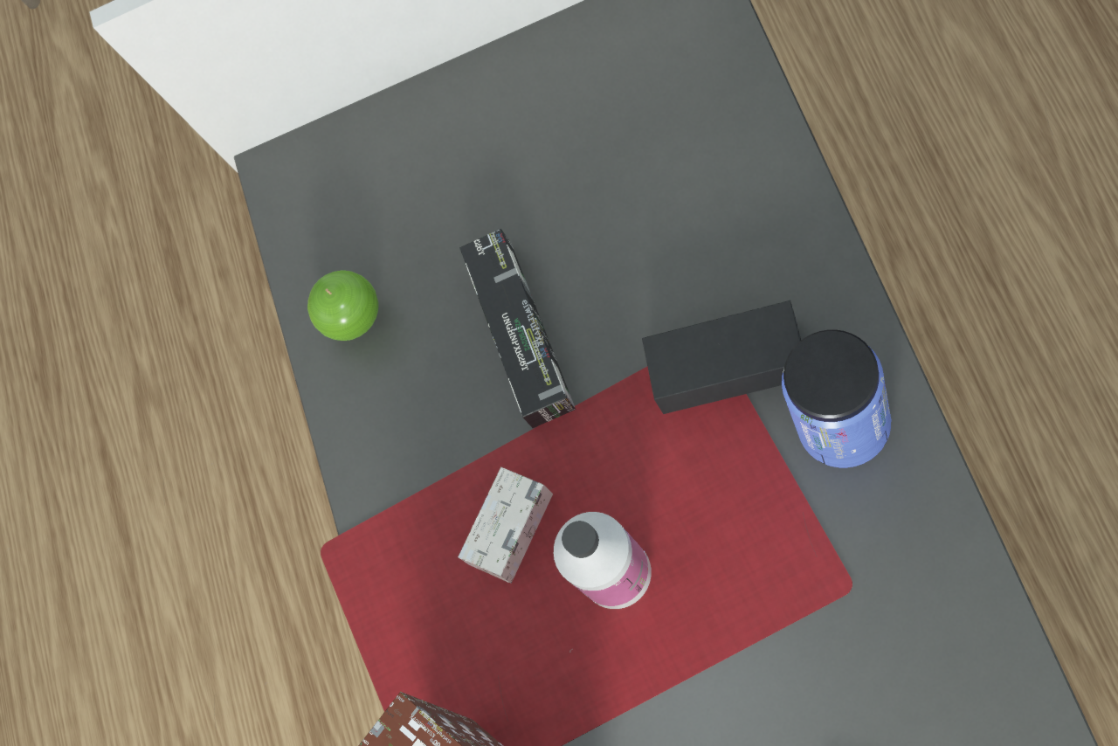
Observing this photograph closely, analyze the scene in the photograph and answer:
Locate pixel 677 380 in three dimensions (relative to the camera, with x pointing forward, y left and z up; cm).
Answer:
(143.5, -11.2, -0.7)

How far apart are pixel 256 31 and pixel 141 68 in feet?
0.396

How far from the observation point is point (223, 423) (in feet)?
8.597

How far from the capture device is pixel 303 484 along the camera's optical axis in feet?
8.343

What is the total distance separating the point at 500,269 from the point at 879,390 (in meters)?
0.425

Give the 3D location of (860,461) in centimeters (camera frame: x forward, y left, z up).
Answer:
(140.0, -27.9, -8.2)

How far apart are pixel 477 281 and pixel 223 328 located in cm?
125.8

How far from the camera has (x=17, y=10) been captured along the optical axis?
3.052 m

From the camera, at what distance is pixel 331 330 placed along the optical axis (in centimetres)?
154.9

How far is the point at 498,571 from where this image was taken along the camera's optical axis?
1429mm

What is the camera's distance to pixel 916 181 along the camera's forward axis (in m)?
2.444

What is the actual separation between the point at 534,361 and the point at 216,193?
1463 millimetres

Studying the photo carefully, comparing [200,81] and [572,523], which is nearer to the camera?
[572,523]

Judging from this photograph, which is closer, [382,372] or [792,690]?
[792,690]

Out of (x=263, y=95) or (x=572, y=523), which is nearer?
(x=572, y=523)

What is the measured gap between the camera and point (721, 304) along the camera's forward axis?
4.930 ft

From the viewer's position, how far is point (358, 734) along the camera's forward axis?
2.376 m
